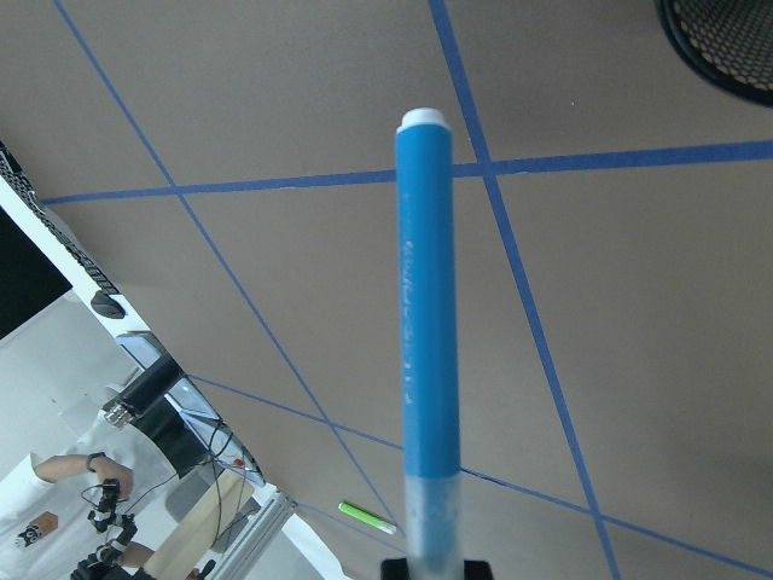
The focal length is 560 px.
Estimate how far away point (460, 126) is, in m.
0.36
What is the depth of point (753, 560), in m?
0.49
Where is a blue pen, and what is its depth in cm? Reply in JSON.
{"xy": [425, 328], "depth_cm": 14.0}
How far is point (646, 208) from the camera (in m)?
0.33
